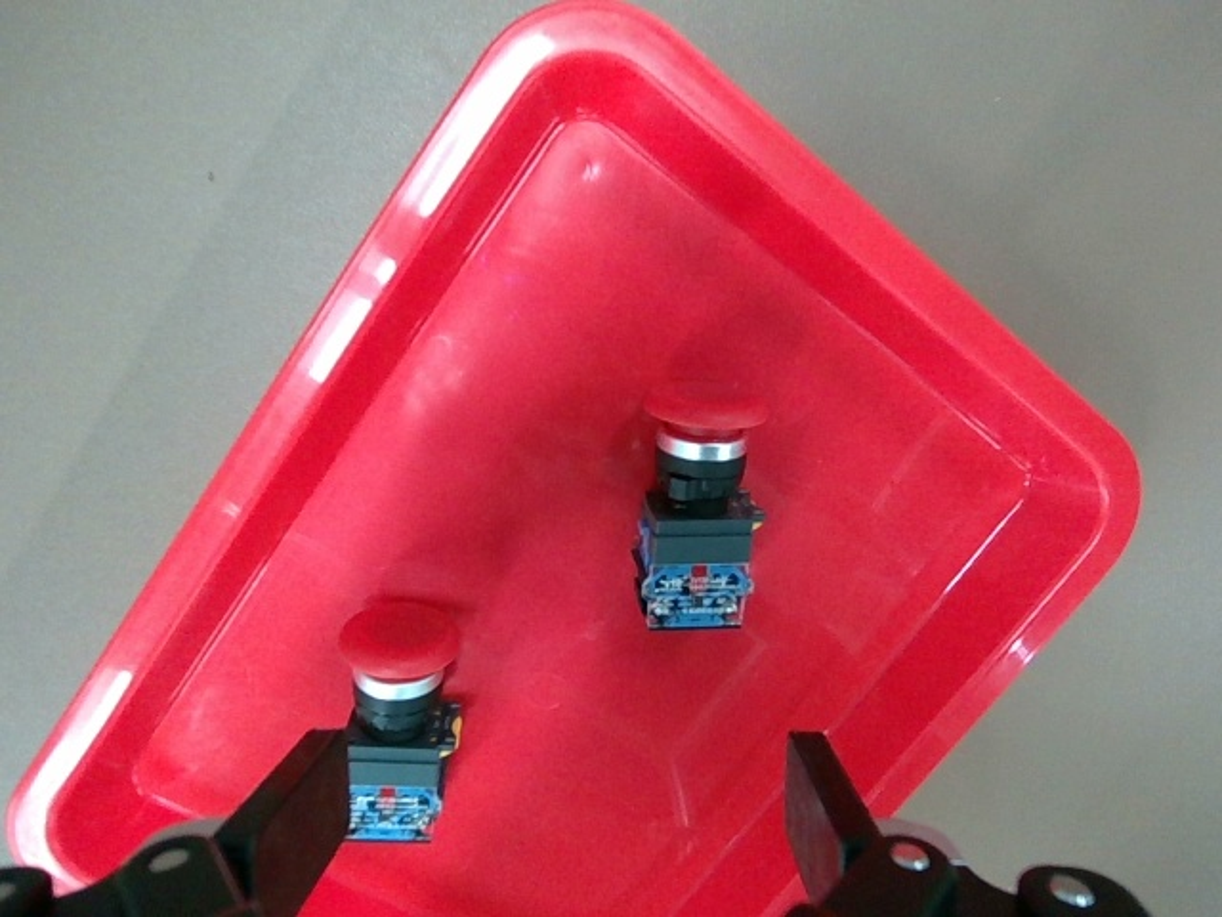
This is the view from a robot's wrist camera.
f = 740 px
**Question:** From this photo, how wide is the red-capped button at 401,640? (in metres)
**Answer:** 0.038 metres

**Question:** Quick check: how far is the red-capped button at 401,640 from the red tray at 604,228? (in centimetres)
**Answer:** 14.5 centimetres

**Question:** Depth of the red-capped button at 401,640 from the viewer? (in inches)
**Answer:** 9.3 inches

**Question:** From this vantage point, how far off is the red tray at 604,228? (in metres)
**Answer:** 0.232 metres

